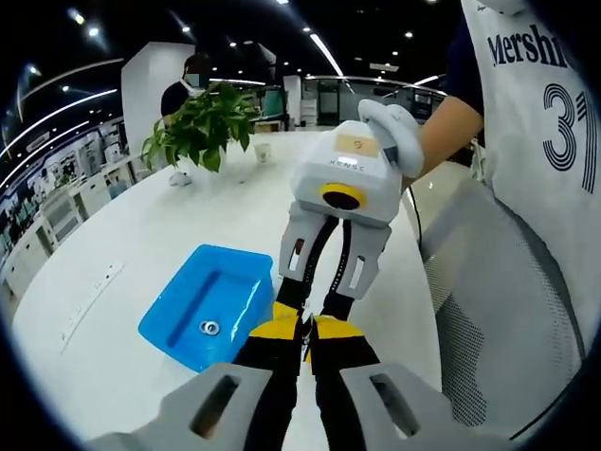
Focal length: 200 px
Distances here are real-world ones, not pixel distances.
* **the spot at pixel [159, 181] / the spot at pixel [245, 257] distance:** 80 cm.
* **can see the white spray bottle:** No.
* **container (x, y):** [201, 311]
